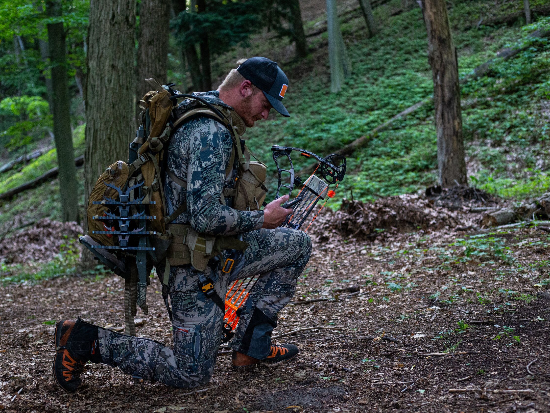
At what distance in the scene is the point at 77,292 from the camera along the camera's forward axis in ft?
19.6

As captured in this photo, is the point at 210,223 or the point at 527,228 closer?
the point at 210,223

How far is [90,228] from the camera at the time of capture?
8.81 feet

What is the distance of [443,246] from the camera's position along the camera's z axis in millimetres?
5769

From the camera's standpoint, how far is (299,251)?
3171 millimetres

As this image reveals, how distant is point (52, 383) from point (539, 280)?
3.96 m

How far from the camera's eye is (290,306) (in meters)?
4.58

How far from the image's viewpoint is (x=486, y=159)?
977 cm

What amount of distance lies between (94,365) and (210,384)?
114cm

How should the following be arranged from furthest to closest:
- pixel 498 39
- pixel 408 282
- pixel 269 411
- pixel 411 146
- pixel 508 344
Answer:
pixel 498 39 > pixel 411 146 > pixel 408 282 > pixel 508 344 > pixel 269 411

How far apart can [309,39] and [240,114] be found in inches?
800

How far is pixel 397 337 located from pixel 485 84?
11.2 m

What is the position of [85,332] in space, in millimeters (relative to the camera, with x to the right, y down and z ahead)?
(-1176, 779, 2791)

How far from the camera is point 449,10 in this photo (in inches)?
735

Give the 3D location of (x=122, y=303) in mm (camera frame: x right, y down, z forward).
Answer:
(-1785, 1140, 5289)

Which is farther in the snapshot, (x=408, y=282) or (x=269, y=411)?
(x=408, y=282)

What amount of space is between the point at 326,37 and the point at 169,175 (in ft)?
64.9

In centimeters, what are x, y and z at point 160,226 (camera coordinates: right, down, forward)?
(-71, 12, 279)

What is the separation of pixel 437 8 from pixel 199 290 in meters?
7.20

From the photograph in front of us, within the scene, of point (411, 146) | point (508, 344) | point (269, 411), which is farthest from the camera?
point (411, 146)

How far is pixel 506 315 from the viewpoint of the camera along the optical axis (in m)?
3.41

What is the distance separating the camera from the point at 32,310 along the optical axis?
16.9ft
